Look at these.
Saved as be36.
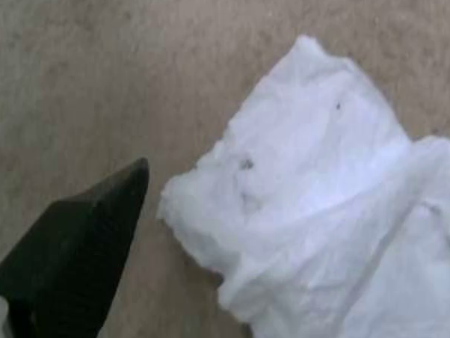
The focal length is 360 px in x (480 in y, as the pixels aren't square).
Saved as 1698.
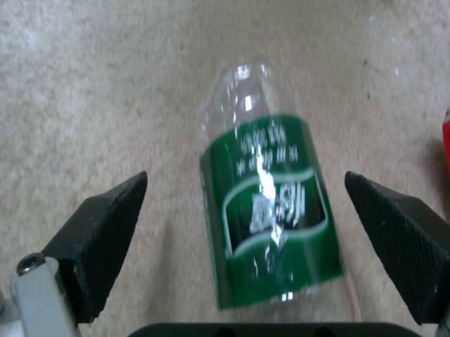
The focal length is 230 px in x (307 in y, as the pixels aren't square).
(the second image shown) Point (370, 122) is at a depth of 176mm.
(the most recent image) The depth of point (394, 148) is 171mm.
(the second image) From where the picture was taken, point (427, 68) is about 189mm away.
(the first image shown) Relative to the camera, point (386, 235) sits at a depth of 125mm.
